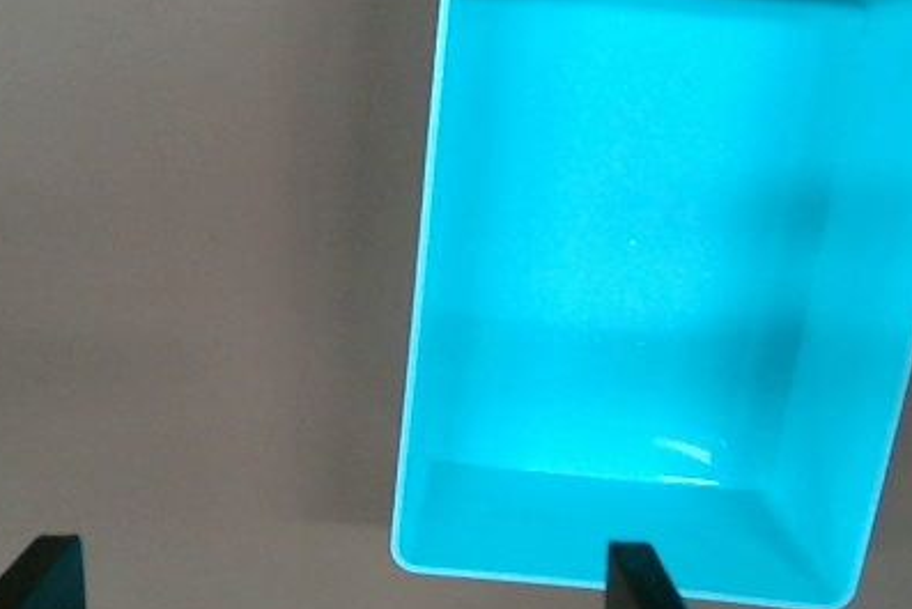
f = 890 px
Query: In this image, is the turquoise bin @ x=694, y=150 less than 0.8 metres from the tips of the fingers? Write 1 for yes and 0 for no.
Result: 1
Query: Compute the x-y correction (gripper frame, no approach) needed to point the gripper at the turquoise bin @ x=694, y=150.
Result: 0.159 metres right; 0.069 metres up
